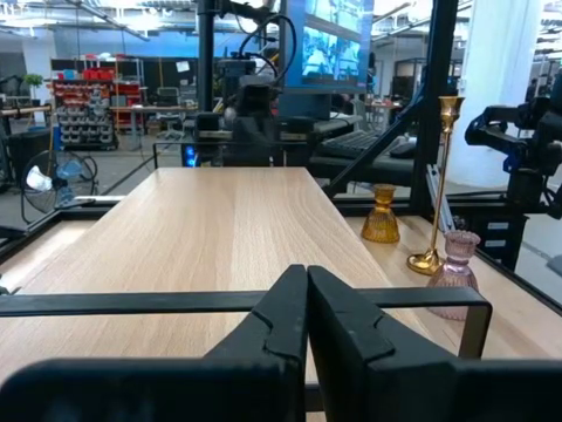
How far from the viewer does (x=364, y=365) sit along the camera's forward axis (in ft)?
0.198

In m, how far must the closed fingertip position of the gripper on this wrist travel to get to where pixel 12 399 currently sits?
0.081

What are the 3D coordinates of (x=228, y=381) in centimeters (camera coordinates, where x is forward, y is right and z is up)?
(3.5, -0.5, -1.6)

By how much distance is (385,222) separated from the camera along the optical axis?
24.50 inches

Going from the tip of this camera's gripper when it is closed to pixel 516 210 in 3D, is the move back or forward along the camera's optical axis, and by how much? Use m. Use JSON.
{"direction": "forward", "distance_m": 0.604}

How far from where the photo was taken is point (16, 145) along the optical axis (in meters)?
2.917

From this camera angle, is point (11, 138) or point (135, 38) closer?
point (11, 138)

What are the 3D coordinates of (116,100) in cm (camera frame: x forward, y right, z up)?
(379.2, -166.4, 111.8)

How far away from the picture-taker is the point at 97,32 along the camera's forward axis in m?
3.712

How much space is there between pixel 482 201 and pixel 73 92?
3.945 meters

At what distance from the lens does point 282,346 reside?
2.43 inches

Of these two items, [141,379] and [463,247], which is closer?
[141,379]

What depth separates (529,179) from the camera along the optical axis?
684 mm

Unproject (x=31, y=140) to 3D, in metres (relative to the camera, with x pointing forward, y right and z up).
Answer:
(2.978, -2.006, 0.568)

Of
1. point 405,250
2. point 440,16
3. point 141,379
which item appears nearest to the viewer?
point 141,379

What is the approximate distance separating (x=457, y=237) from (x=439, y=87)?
1.265ft

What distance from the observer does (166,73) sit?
150.91 inches

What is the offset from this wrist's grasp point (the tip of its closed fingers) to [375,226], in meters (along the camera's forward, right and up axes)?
(0.514, 0.146, -0.006)

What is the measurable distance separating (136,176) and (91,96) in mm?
1150

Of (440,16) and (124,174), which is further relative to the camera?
(124,174)

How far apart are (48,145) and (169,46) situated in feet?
5.145

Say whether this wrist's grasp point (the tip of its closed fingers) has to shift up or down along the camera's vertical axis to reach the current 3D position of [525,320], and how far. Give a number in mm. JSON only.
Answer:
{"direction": "down", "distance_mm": 103}

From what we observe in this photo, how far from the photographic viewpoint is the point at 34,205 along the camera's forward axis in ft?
8.063

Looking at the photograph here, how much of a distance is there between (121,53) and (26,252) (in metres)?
3.874

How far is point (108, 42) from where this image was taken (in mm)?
3754

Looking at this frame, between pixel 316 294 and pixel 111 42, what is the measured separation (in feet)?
14.404

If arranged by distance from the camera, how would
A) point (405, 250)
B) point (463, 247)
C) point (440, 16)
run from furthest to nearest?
point (440, 16)
point (405, 250)
point (463, 247)
